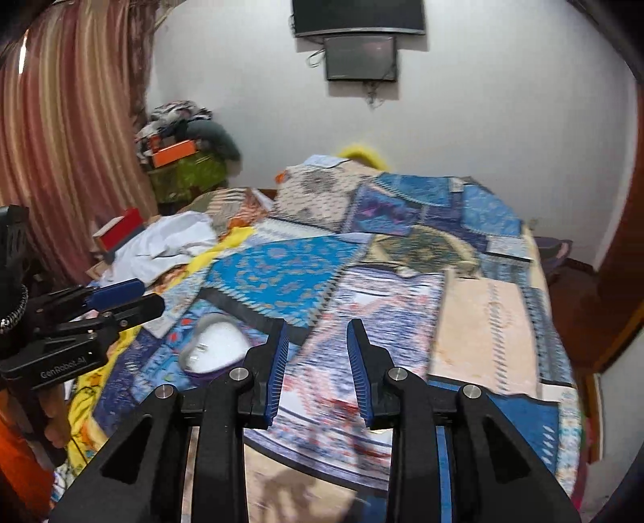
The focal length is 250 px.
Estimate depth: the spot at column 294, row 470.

I'd say 147 mm.

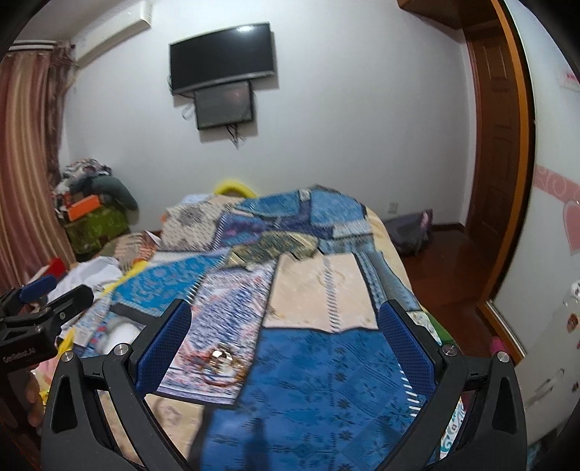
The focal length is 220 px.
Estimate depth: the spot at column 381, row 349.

I'd say 242 mm.

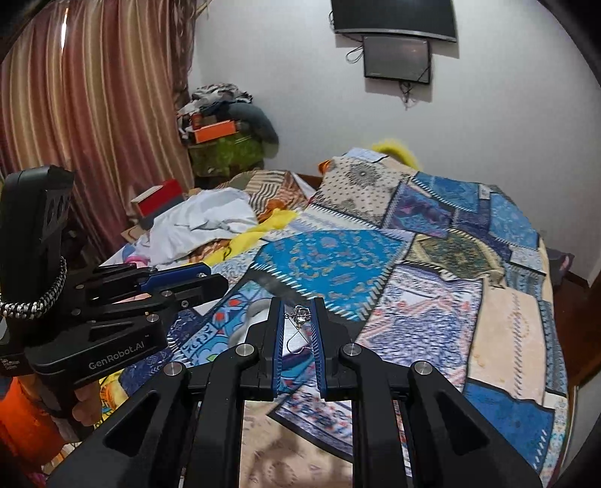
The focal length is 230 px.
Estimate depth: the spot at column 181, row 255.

I'd say 702 mm.

